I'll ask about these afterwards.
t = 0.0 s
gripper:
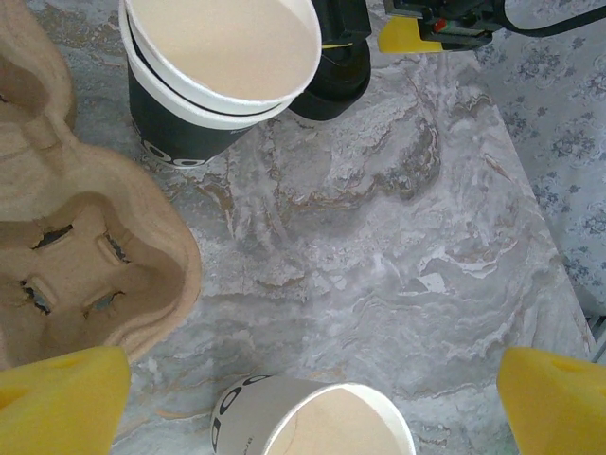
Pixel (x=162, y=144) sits 21.5 centimetres from the camera.
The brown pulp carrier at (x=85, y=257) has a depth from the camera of 20.6 centimetres.
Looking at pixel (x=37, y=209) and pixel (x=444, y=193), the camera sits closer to pixel (x=37, y=209).
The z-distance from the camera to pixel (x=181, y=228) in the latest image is 19.4 centimetres.
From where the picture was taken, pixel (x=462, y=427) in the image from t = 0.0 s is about 34.7 centimetres away.
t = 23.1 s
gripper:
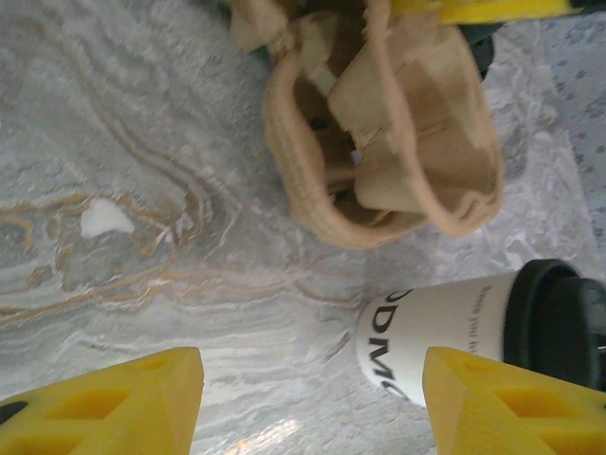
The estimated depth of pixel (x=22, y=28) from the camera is 16.1 centimetres.
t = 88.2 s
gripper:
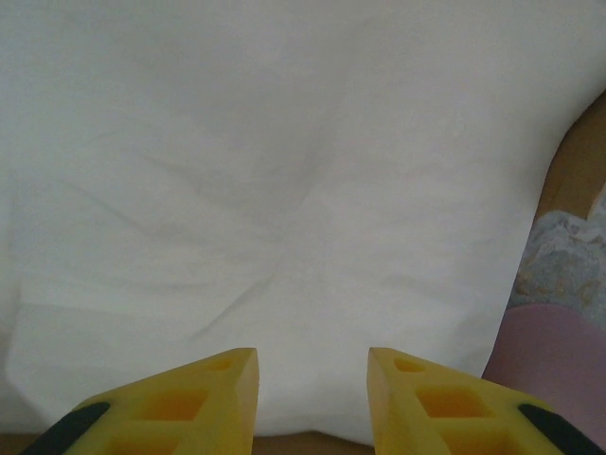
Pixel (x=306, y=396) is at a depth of 17.0 centimetres.
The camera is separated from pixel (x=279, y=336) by 15.9 centimetres.
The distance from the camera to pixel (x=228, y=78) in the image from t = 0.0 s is 15.2 centimetres.
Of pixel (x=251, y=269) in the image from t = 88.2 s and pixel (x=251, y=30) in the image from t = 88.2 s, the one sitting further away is pixel (x=251, y=269) in the image from t = 88.2 s.
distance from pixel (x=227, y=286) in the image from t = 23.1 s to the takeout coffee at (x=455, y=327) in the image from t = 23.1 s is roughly 11.5 centimetres
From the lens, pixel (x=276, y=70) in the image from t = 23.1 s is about 17.9 centimetres away.
